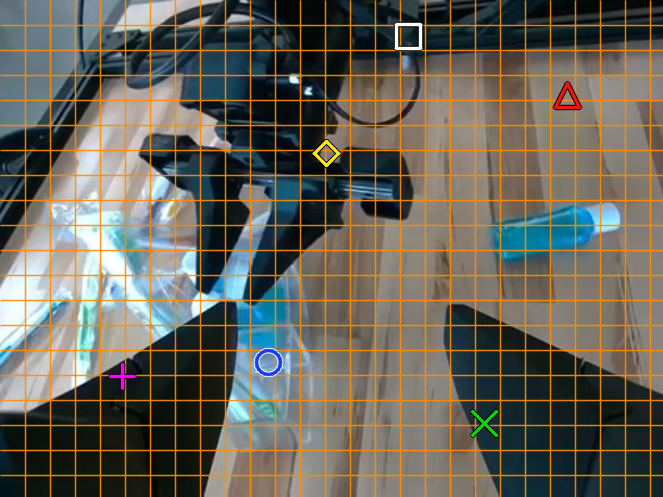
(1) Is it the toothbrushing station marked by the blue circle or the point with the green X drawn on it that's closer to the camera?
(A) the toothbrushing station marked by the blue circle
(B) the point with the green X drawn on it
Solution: B
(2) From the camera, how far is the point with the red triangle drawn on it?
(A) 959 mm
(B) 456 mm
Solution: B
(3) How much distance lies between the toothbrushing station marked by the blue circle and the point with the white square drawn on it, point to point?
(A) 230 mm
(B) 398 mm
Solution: B
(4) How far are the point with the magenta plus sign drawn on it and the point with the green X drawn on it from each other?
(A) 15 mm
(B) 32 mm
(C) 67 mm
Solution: C
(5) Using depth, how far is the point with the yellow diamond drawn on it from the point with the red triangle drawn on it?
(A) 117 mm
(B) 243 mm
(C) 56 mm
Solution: B
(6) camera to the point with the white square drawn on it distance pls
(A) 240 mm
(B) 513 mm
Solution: B
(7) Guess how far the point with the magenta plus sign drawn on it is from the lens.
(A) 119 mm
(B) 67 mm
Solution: B
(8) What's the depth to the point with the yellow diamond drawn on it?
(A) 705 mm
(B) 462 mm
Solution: B
